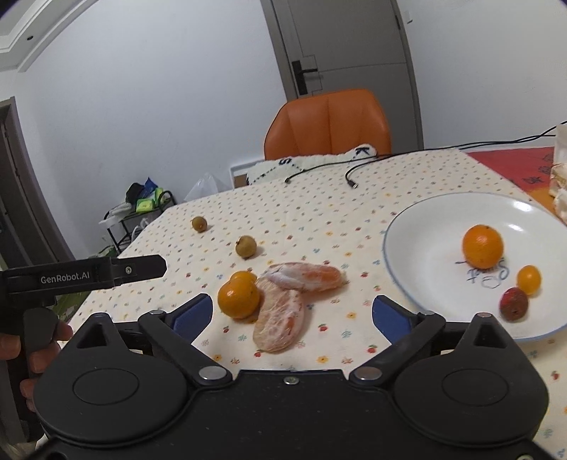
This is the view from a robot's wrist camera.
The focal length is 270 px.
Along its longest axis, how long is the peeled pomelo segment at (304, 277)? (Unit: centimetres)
7.6
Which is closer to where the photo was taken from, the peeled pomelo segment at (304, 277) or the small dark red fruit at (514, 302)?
small dark red fruit
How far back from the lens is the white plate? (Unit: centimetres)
23.7
